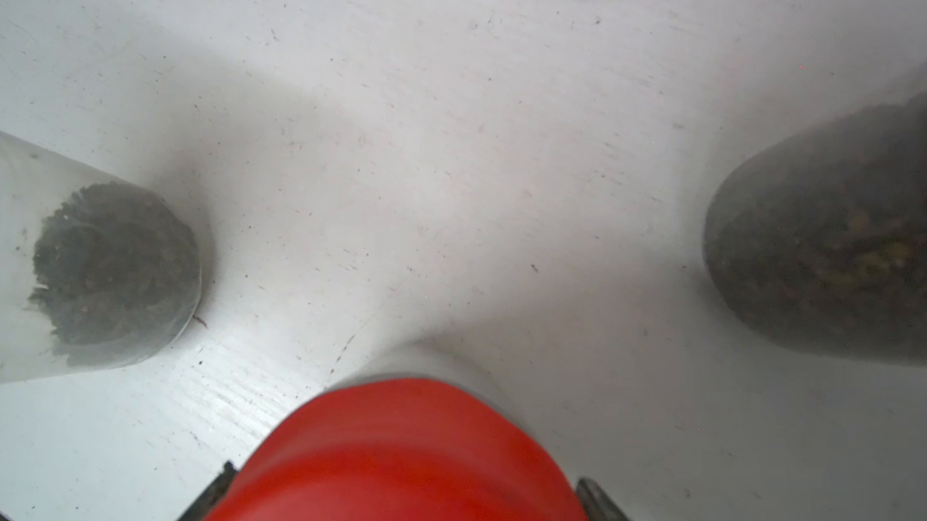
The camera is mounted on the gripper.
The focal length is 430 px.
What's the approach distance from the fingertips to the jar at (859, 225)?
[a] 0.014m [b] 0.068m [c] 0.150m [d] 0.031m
[d]
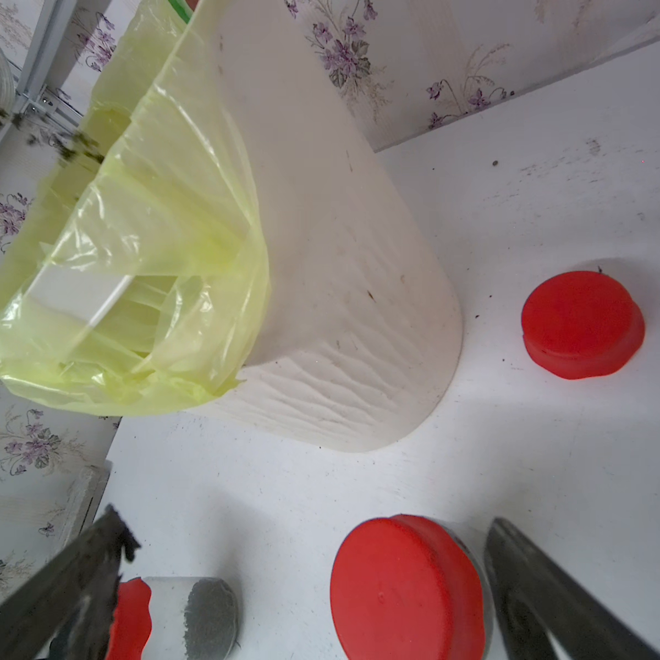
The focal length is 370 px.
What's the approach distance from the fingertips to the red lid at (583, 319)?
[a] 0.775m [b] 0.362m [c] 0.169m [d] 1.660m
[c]
